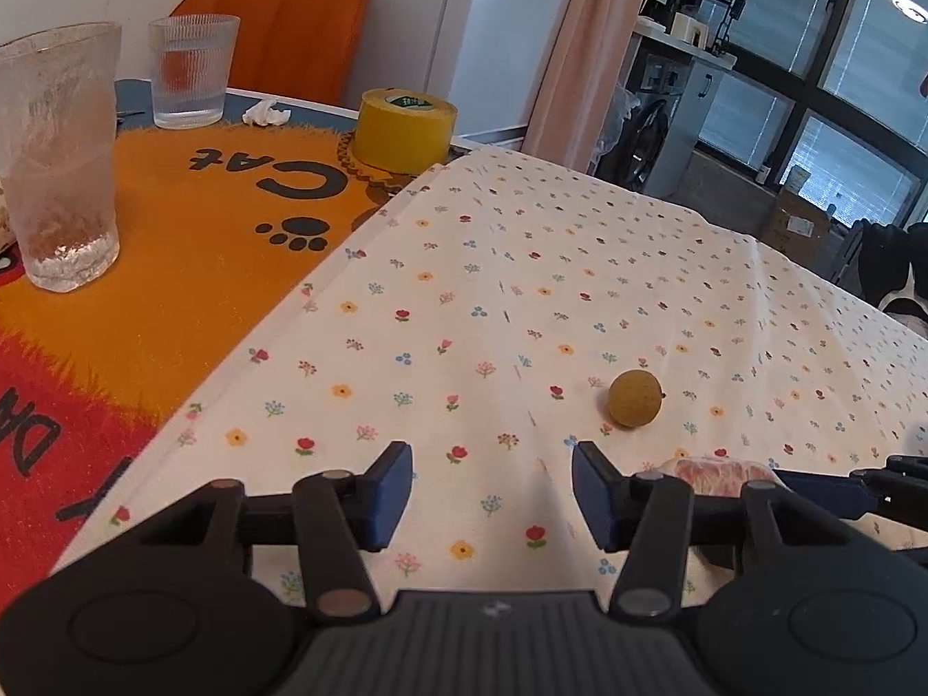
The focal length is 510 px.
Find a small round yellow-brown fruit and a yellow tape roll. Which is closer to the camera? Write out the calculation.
Small round yellow-brown fruit: pixel (635, 394), depth ≈ 21.6 cm
Yellow tape roll: pixel (405, 130), depth ≈ 36.0 cm
Depths: 21.6 < 36.0
Closer to the camera: small round yellow-brown fruit
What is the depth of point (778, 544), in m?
0.067
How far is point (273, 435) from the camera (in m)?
0.168
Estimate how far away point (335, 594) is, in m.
0.061
